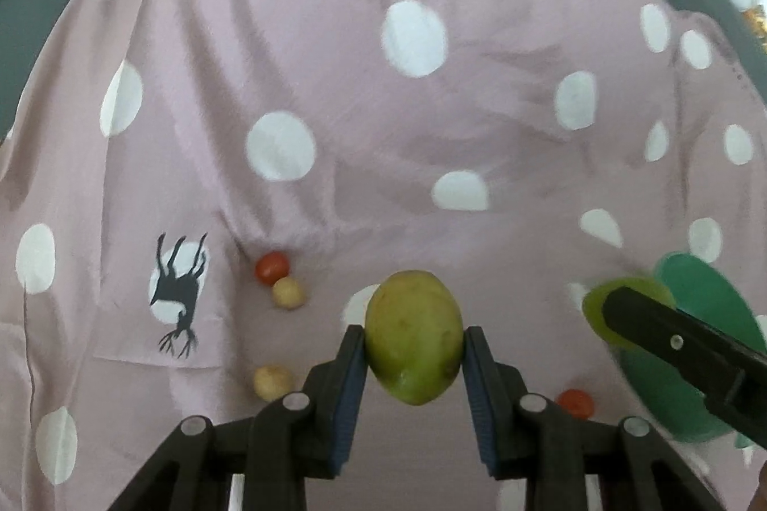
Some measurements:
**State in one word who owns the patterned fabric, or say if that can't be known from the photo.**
Unknown

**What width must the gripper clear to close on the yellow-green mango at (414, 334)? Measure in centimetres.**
3.2

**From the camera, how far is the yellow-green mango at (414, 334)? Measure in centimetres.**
10.3

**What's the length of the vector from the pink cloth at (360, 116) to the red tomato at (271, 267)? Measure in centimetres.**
16.4

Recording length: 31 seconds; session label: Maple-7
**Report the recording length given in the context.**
The recording length is 31 seconds.

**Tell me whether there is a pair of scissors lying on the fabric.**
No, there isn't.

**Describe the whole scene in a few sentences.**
Two dark gripper fingers hold a yellow-green, mango-like fruit above a dusty pink cloth with white spots and a dark deer print. A few small red and pale yellow round objects lie on the cloth. On the right, another dark gripper part is next to a second green fruit and a green bowl-like container.

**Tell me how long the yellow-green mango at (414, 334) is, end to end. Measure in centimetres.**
4.6

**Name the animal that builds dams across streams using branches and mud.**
The beaver

